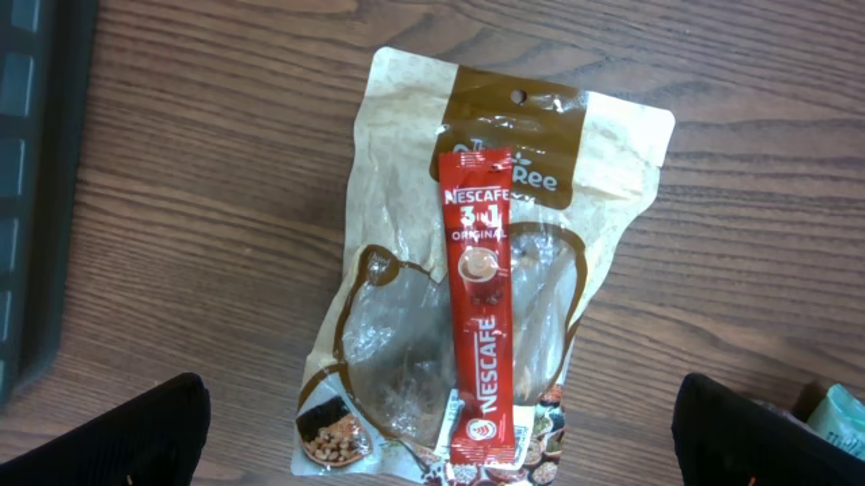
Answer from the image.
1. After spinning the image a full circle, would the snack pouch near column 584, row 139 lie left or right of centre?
Right.
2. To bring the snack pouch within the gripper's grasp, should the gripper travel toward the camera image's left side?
No.
